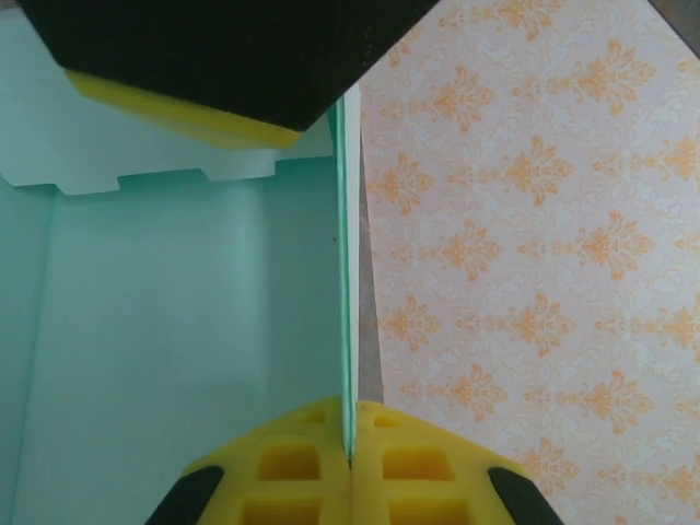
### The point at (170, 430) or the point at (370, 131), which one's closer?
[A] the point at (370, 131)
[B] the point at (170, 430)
B

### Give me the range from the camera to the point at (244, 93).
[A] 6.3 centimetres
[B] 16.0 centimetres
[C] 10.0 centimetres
A

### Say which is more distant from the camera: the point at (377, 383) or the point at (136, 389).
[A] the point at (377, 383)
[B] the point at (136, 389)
A

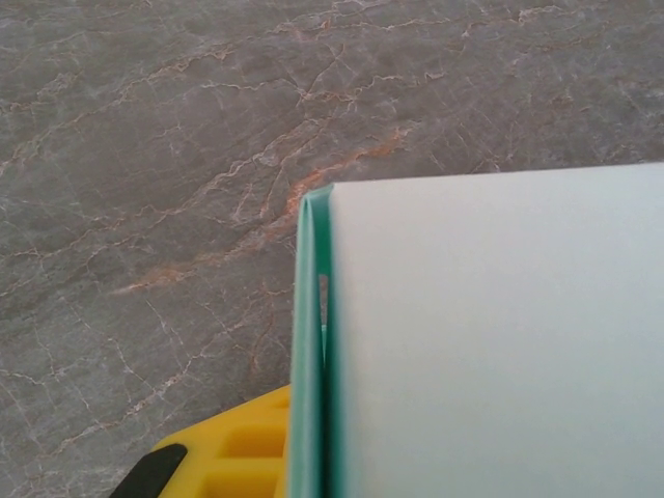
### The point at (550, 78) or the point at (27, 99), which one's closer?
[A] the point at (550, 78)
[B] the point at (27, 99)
B

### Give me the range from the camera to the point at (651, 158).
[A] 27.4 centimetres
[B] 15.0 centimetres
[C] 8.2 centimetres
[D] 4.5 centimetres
A

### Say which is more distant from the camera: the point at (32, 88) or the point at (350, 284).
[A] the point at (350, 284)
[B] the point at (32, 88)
B

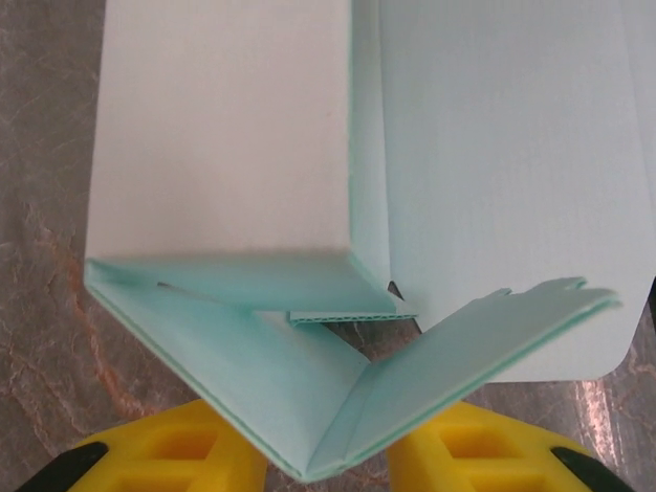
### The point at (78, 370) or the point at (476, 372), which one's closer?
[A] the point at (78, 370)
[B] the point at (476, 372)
B

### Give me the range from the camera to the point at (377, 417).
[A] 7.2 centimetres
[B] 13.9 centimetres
A

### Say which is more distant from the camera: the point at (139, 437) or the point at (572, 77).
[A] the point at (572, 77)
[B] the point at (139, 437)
A

